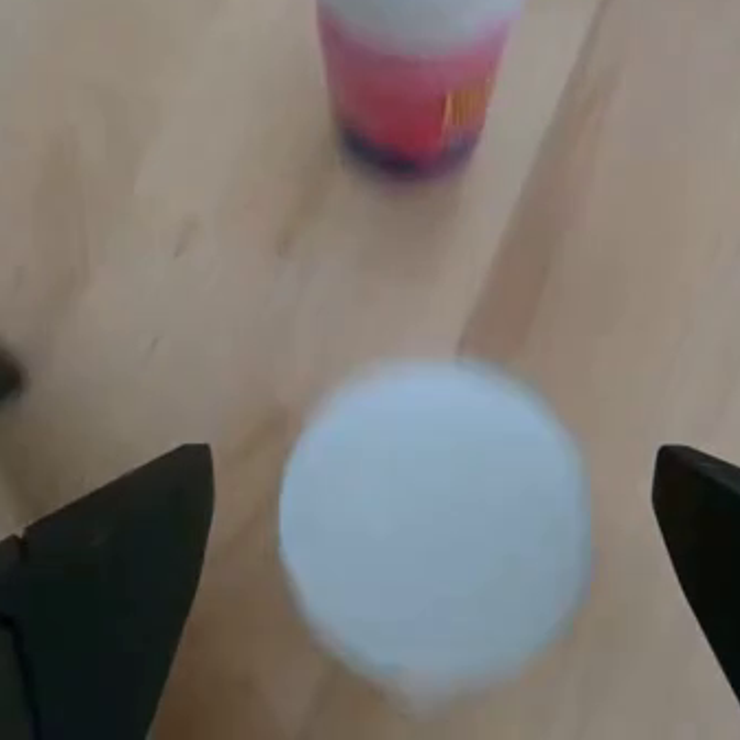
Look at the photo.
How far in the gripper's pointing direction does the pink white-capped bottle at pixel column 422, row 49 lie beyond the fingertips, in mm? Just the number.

39

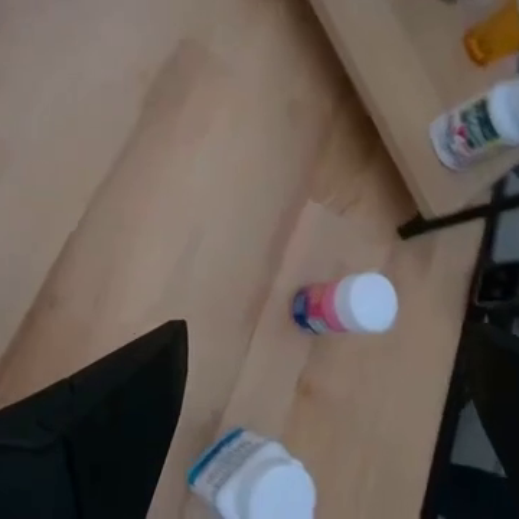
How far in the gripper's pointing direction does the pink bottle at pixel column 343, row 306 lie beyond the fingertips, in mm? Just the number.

175

